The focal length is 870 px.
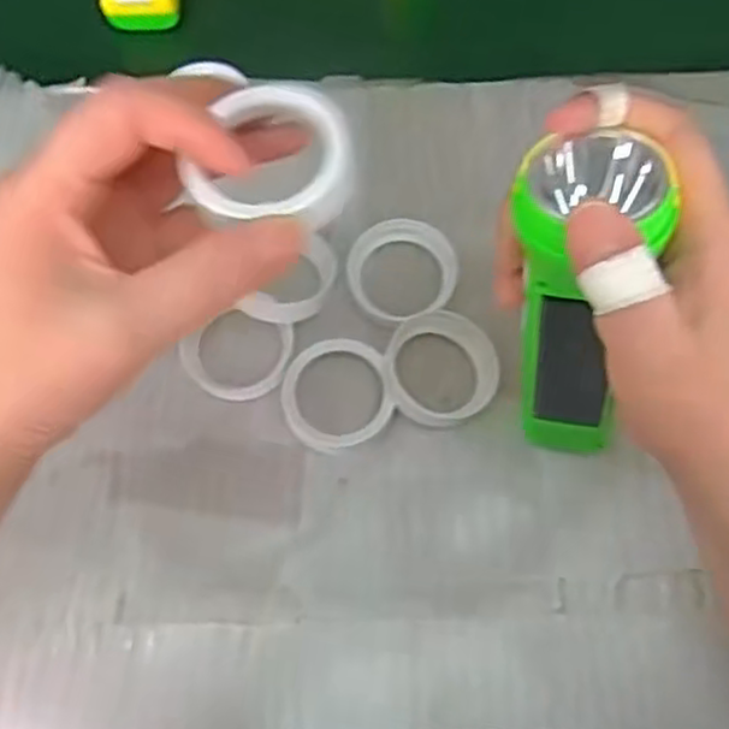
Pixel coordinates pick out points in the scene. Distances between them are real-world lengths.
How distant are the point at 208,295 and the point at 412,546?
0.607ft

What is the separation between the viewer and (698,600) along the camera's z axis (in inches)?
14.99

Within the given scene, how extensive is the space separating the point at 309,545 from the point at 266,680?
2.32 inches

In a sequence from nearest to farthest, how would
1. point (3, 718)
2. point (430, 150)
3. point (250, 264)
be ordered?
point (250, 264)
point (3, 718)
point (430, 150)

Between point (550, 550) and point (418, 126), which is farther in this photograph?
point (418, 126)

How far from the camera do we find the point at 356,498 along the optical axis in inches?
15.91

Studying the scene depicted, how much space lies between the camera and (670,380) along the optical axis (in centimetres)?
27.4

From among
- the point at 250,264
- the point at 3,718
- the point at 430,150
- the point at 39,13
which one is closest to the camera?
the point at 250,264

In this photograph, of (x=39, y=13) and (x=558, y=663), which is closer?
(x=558, y=663)

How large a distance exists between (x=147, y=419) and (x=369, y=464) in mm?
108

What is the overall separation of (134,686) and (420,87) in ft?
1.065

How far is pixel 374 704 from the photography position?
374 millimetres

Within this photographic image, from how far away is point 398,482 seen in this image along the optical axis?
0.405 m

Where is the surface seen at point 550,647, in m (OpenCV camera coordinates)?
(0.079, 0.120, 0.376)

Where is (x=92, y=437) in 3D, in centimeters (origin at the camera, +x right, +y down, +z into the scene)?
(-12.8, 3.4, 41.4)

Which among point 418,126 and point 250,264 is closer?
point 250,264

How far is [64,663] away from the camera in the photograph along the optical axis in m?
0.378

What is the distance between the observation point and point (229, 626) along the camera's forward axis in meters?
0.386

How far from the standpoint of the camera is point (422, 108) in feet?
1.496

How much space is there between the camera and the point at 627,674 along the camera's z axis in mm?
375

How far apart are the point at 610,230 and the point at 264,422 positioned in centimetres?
21.4

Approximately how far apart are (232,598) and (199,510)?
4.3cm

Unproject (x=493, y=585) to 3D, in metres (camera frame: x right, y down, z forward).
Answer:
(0.057, 0.097, 0.387)
